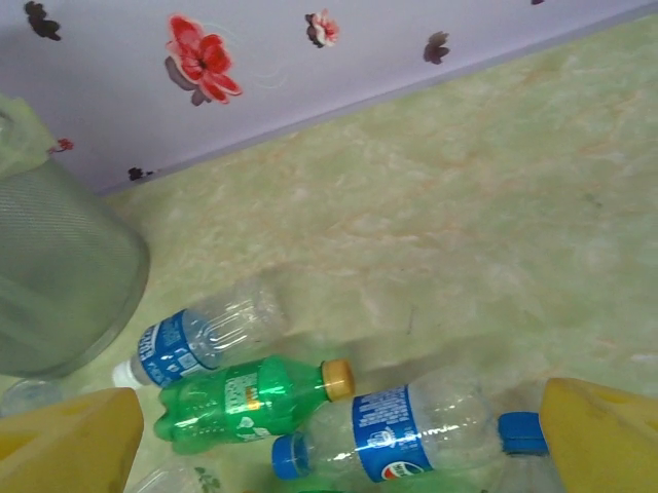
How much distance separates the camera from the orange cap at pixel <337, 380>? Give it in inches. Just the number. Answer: 12
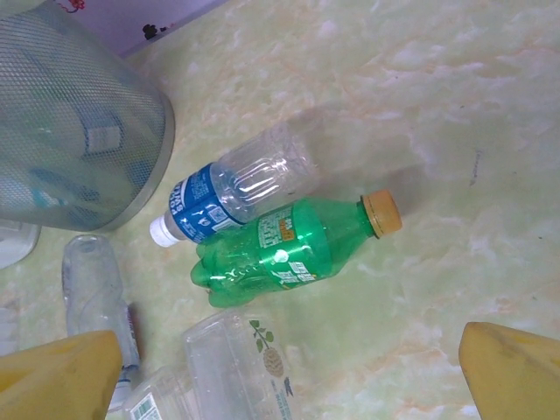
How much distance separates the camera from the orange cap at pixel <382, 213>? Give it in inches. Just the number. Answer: 9
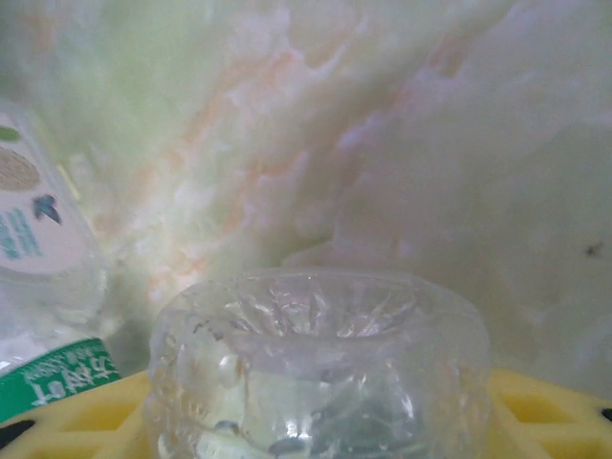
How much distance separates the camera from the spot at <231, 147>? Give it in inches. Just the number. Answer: 5
